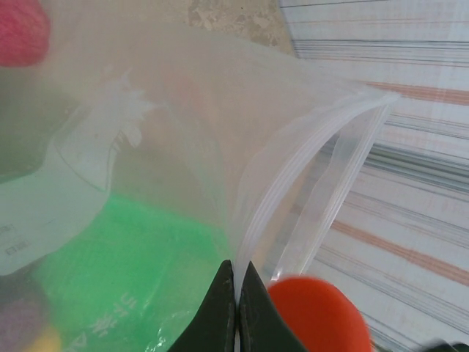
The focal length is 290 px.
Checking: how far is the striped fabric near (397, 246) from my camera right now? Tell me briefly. Seen from the camera, the striped fabric near (397, 246) lies at a depth of 78.4 centimetres.
